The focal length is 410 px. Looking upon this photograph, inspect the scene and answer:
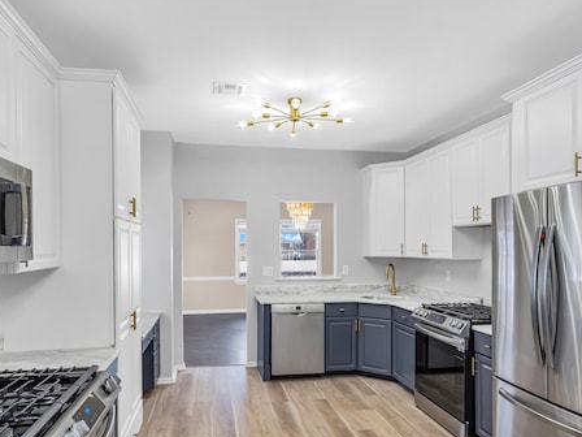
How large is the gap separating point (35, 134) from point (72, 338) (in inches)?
46.0

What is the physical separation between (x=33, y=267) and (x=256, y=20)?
171cm

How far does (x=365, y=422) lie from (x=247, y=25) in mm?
3086

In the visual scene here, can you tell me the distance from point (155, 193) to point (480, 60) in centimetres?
325

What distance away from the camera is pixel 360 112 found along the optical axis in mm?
3842

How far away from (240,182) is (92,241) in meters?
2.74

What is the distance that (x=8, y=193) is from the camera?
1617mm

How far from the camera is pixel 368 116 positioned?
3965mm

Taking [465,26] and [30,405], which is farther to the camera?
[465,26]

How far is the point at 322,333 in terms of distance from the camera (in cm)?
453

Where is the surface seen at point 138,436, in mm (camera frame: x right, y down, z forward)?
(-1183, 1686, 3095)

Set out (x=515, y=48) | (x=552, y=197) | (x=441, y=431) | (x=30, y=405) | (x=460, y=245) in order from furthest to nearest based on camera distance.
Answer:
(x=460, y=245) → (x=441, y=431) → (x=515, y=48) → (x=552, y=197) → (x=30, y=405)

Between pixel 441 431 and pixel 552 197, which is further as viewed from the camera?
pixel 441 431

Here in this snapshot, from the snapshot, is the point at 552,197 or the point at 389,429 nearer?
the point at 552,197

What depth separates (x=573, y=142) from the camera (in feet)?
7.52

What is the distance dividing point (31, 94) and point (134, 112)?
104 cm

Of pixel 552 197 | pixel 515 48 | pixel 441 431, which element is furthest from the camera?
pixel 441 431

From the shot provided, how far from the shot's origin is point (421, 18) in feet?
7.46

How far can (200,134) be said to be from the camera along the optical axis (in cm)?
460

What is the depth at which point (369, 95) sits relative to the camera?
3433mm

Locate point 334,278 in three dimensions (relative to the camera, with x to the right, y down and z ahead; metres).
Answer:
(0.55, 0.78, 5.28)

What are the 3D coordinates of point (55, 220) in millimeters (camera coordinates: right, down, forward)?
(-1348, 13, 2340)

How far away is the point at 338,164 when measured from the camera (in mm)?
5362
